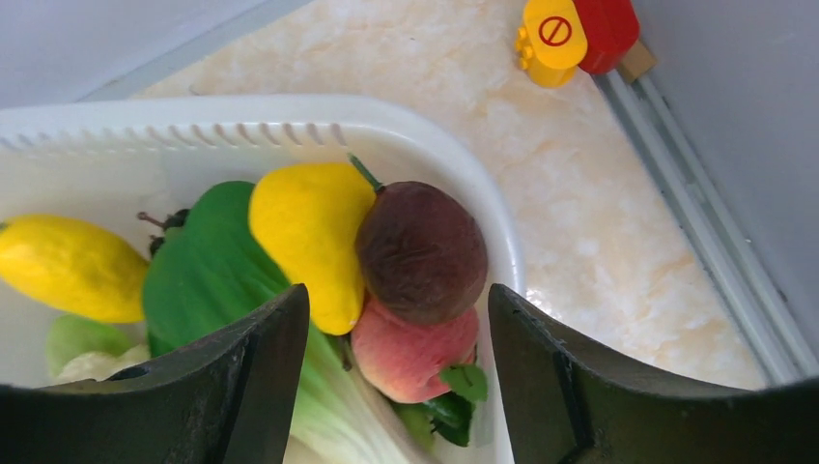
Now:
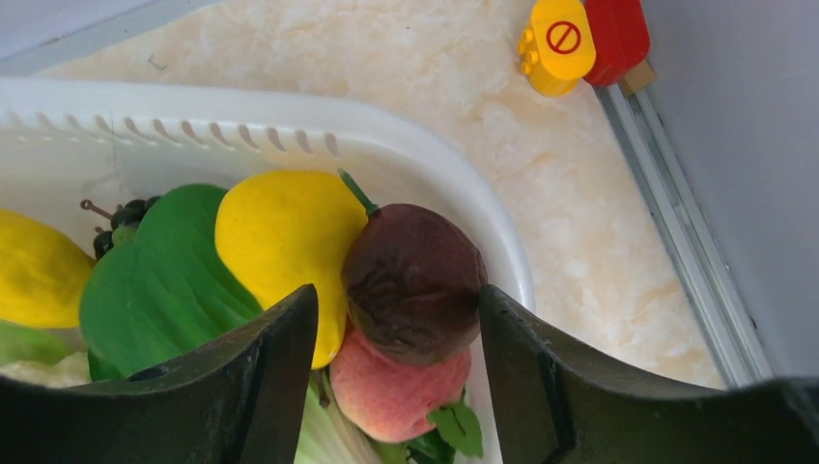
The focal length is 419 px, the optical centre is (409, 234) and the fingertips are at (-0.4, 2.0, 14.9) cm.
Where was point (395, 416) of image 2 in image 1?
[409, 372]
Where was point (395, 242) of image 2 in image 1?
[396, 211]
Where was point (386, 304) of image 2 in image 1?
[389, 265]
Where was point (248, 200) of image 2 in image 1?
[274, 185]
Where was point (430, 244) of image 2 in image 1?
[427, 211]
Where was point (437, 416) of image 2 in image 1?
[449, 374]
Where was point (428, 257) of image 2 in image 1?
[424, 222]
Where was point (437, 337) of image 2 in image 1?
[437, 293]
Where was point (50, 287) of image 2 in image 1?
[115, 283]
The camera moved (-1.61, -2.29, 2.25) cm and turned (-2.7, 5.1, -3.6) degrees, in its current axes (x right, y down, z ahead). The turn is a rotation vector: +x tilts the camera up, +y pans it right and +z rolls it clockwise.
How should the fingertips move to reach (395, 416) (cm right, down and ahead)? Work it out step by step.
In image 1: (409, 372)
Lens distortion: small
Corrected for the turn = (409, 372) rotated by (2.7, -5.1, 3.6) degrees = (364, 350)
Shift in y = 350 - 416 = -66 px
Pixels from centre = 350 - 234 = 116 px
Depth = (focal length * move down - pixels from centre * move ahead) / shift = (419 * (-2.29) - 116 * 2.25) / (-66) = (-959.51 - 261) / (-66) = -1220.51 / (-66) = 18.5 cm
Right of the camera = (x - centre x) * depth / focal length = (395 - 409) * 18.5 / 419 = -0.6 cm
Down from the camera = (y - centre y) * depth / focal length = (416 - 234) * 18.5 / 419 = 8.0 cm
Offset = (right, down, depth) - fingertips = (-0.6, 8.0, 18.5) - (-0.4, 2.0, 14.9) = (-0.2, 6.0, 3.6) cm
Between the fingers? no
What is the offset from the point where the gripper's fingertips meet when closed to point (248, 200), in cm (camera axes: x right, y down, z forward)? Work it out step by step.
In image 1: (274, 185)
Lens distortion: small
Corrected for the turn = (274, 185) rotated by (2.7, -5.1, 3.6) degrees = (235, 153)
Shift in y = 153 - 200 = -47 px
Pixels from centre = 153 - 234 = -81 px
Depth = (focal length * move down - pixels from centre * move ahead) / shift = (419 * (-2.29) - (-81) * 2.25) / (-47) = (-959.51 - (-182.25)) / (-47) = -777.26 / (-47) = 16.5 cm
Right of the camera = (x - centre x) * depth / focal length = (248 - 409) * 16.5 / 419 = -6.3 cm
Down from the camera = (y - centre y) * depth / focal length = (200 - 234) * 16.5 / 419 = -1.3 cm
Offset = (right, down, depth) - fingertips = (-6.3, -1.3, 16.5) - (-0.4, 2.0, 14.9) = (-5.9, -3.3, 1.6) cm
Between the fingers? no
